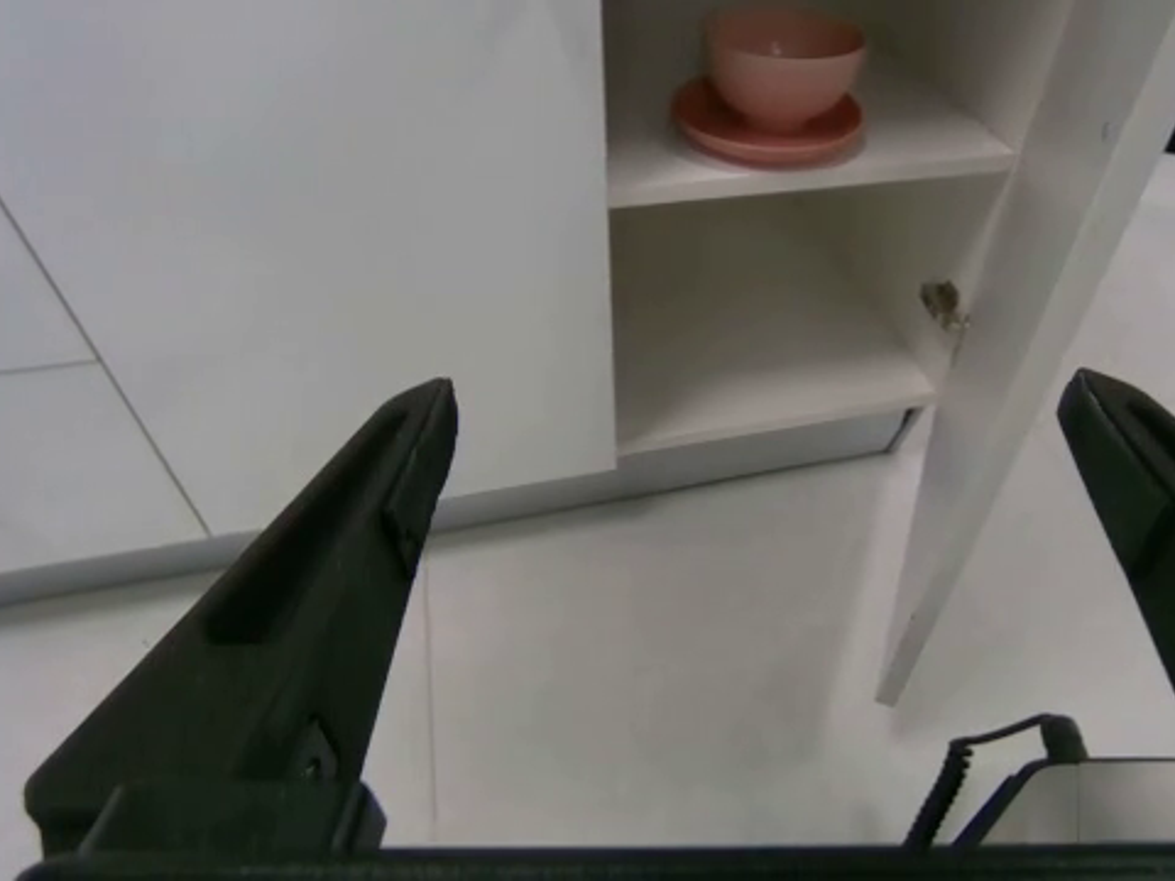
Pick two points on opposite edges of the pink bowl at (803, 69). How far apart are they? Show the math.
True span ≈ 12.3 cm
Endpoints: (711, 69), (857, 69)
Span in pixels = 857 - 711 = 146 px
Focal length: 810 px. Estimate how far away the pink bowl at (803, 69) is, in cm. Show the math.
Depth = focal length · true span / span in pixels = 810 · 12.3 / 146 = 68.2 cm
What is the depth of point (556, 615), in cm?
82.2
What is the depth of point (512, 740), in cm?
73.5
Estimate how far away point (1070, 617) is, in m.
0.86
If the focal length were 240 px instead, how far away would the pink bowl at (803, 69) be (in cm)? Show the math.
Depth = focal length · true span / span in pixels = 240 · 12.3 / 146 = 20.2 cm
